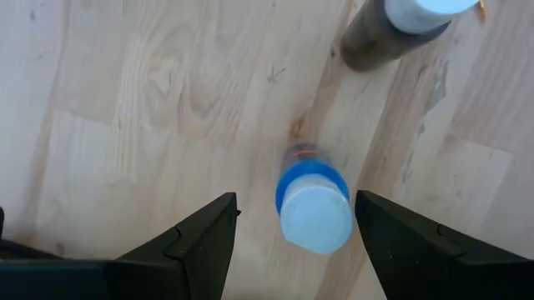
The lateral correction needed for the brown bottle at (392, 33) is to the right.
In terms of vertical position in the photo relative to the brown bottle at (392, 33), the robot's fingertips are further down.
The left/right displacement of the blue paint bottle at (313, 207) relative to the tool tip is 0.005 metres right.
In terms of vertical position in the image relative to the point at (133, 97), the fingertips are further down.
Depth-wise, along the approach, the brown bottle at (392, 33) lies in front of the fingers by 0.020 metres.
